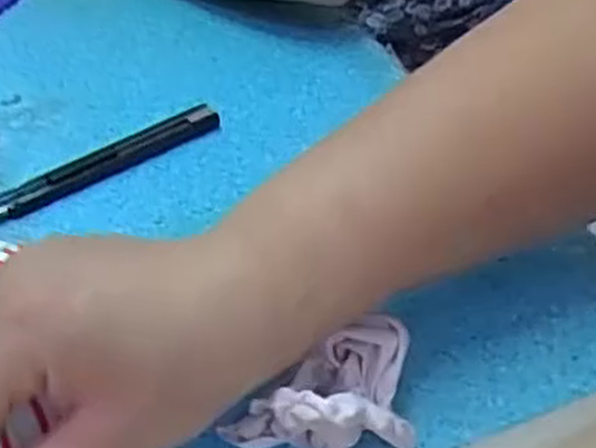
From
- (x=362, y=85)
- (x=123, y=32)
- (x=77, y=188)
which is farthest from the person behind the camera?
(x=123, y=32)

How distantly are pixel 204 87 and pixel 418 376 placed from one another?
0.742 feet

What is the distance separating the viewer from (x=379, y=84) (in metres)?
0.483

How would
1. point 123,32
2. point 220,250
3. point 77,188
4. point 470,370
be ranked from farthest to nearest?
point 123,32, point 77,188, point 470,370, point 220,250

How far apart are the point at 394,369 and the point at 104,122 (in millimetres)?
240

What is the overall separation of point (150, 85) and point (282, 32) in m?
0.090

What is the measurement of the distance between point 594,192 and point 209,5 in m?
0.307

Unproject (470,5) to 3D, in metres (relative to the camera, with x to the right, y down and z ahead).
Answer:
(0.135, -0.171, 0.692)

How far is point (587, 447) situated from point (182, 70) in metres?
0.306

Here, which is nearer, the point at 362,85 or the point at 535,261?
the point at 535,261

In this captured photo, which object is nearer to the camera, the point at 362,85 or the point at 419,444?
the point at 419,444

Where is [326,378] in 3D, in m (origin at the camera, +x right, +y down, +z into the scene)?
(0.010, 0.055, 0.306)

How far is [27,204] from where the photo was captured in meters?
0.398

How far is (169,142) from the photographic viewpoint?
0.437 metres

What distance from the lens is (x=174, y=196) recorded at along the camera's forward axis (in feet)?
1.340

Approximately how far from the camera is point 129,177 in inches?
16.45

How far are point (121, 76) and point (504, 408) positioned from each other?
0.298 m

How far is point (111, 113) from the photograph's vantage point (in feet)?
1.537

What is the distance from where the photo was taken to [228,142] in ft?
1.447

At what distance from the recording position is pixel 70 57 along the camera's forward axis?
0.513 m

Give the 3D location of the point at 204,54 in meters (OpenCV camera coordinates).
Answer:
(-0.055, -0.099, 0.510)

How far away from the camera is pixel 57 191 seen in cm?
40.5

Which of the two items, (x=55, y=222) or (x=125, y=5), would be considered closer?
(x=55, y=222)
